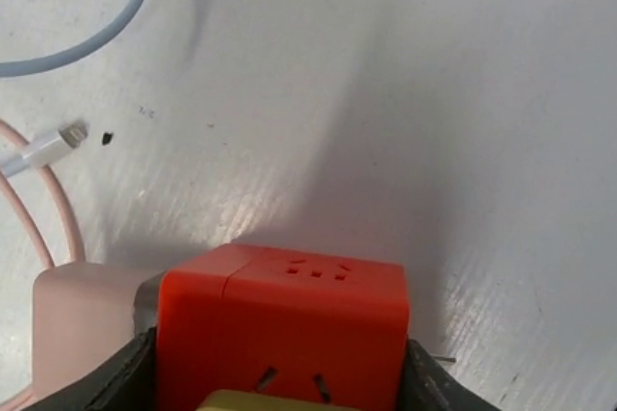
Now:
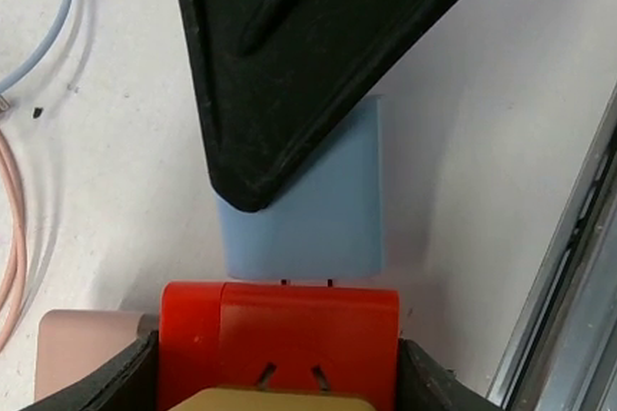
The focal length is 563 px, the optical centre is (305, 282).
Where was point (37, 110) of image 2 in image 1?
[107, 136]
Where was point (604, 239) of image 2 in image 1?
out of view
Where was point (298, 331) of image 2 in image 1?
moved
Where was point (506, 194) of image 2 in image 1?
out of view
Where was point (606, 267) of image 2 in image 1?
out of view
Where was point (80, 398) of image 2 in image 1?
on the gripper
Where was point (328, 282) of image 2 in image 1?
moved
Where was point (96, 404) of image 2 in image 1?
on the gripper
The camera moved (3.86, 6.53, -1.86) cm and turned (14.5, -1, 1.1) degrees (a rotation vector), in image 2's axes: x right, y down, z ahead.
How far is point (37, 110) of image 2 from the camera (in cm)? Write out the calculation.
Same point in image 1: (107, 136)
Lens distortion: small
With the camera's turn undone = (107, 136) rotated by (-14.5, 1, -1.1) degrees = (123, 286)
Shift in y = 286 - 110 = 176 px
Pixels from centre = 286 - 282 = 4 px
Depth = (focal length * move down - pixels from centre * move ahead) / shift = (563 * 6.53 - 4 * (-1.86)) / 176 = (3676.39 - (-7.44)) / 176 = 3683.83 / 176 = 20.9 cm
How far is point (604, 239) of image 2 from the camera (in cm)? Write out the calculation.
Same point in image 1: out of view, so can't triangulate
Depth by eye ≈ 17.9 cm
